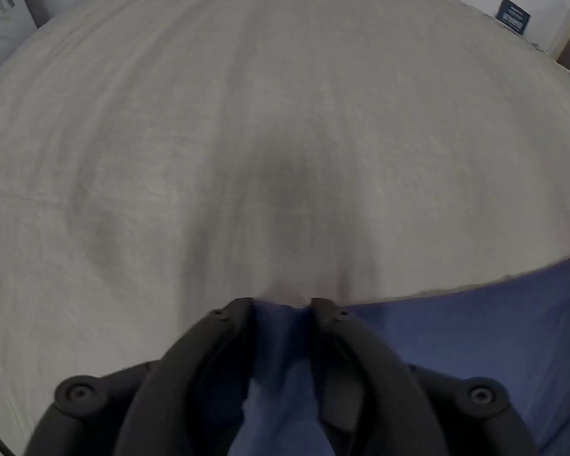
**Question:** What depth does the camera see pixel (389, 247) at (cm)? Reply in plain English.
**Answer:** From the lens, pixel (389, 247) is about 12.6 cm away.

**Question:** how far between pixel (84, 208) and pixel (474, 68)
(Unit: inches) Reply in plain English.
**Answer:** From pixel (84, 208) to pixel (474, 68) it is 17.2 in.

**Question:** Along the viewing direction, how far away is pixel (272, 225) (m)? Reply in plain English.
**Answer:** The camera is separated from pixel (272, 225) by 0.128 m.

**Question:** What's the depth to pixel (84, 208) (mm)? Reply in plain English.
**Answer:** From the viewpoint of this photo, pixel (84, 208) is 124 mm away.

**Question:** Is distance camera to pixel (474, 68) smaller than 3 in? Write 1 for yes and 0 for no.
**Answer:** 0

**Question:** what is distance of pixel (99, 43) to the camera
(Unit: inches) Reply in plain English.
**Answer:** In this image, the depth of pixel (99, 43) is roughly 7.9 in.

